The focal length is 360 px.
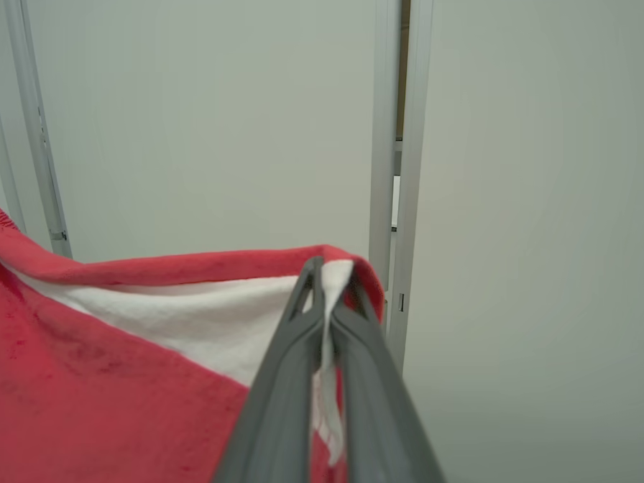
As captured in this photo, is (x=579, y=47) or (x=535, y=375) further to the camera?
(x=535, y=375)

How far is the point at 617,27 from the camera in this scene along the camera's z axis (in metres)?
0.34

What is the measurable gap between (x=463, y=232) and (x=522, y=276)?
0.09m

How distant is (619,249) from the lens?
0.40 metres

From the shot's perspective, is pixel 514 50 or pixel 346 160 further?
pixel 346 160

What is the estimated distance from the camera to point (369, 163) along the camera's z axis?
1.579ft

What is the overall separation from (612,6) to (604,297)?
1.027ft

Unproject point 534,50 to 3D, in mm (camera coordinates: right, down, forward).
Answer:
(226, -203, 372)

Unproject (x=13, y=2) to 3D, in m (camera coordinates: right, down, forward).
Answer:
(-0.572, -0.443, 0.608)

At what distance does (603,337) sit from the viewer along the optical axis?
43.0 centimetres

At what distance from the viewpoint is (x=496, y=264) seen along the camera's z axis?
44.8 cm

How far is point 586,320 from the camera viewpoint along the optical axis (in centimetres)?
43.1

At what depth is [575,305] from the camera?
0.43 m

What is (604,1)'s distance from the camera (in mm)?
340

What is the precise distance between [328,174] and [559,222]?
292 millimetres

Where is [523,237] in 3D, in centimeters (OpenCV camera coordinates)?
(24.2, -0.5, 42.7)

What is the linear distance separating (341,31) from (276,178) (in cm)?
21.5

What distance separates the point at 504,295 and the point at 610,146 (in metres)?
0.20

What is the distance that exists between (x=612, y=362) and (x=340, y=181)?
0.41 meters

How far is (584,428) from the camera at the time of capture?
470mm

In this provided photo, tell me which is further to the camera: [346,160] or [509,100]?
[346,160]
